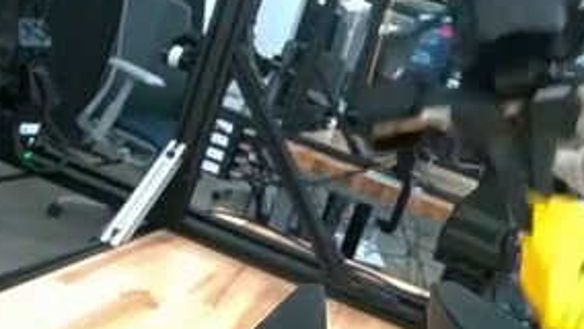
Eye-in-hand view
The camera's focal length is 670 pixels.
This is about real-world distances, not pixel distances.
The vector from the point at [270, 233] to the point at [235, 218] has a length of 5.7cm.
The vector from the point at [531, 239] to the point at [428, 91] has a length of 10.5cm.
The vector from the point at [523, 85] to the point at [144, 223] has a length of 55.6cm.
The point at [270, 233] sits 91.4cm from the camera.
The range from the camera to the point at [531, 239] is 36.4cm.
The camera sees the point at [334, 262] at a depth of 80.1cm.
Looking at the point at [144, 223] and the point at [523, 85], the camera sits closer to the point at [523, 85].
